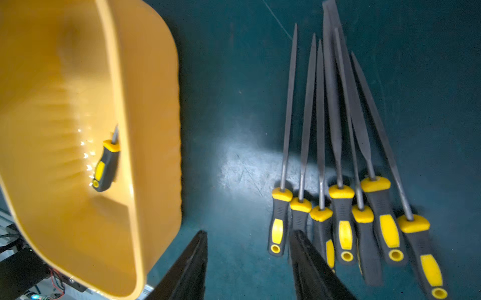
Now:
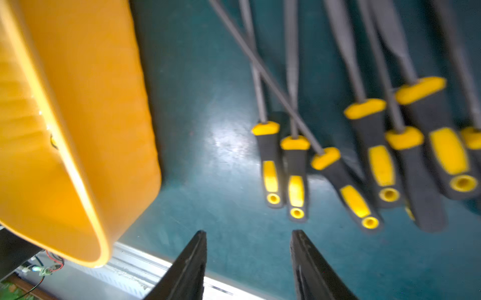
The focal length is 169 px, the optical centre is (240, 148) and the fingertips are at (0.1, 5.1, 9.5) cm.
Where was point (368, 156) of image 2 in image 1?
[338, 226]
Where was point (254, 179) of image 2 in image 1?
[261, 228]
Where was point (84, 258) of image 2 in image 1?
[116, 294]
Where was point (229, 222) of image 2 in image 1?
[237, 263]
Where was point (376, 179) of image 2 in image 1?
[340, 244]
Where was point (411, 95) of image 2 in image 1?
[370, 187]
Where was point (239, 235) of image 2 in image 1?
[244, 276]
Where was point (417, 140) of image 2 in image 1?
[370, 219]
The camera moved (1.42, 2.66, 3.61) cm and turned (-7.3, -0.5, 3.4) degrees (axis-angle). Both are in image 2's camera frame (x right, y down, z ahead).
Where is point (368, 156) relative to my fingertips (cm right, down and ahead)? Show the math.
Same point in image 1: (338, 226)
Lens distortion: small, but non-square pixels can throw off triangulation
Depth ~ 9.2 cm
Right of the camera = (x - centre x) * depth / focal length = (368 - 240) * 9.2 / 169 = 7.0 cm
Down from the camera = (y - centre y) * depth / focal length = (156 - 148) * 9.2 / 169 = 0.4 cm
From the fingertips = (right, down, depth) - fingertips = (7.0, 0.4, 9.2) - (0.1, 5.1, 9.5) = (6.9, -4.7, -0.3) cm
Between the fingers? no
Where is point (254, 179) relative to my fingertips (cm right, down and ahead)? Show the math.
Same point in image 1: (261, 228)
Lens distortion: small, but non-square pixels can throw off triangulation
Depth ~ 13.4 cm
Right of the camera ~ 1.1 cm
Down from the camera ~ 2.3 cm
From the fingertips = (right, down, depth) - fingertips = (1.1, 2.3, 13.4) - (0.1, 5.1, 9.5) = (1.0, -2.8, 3.9) cm
Between the fingers? no
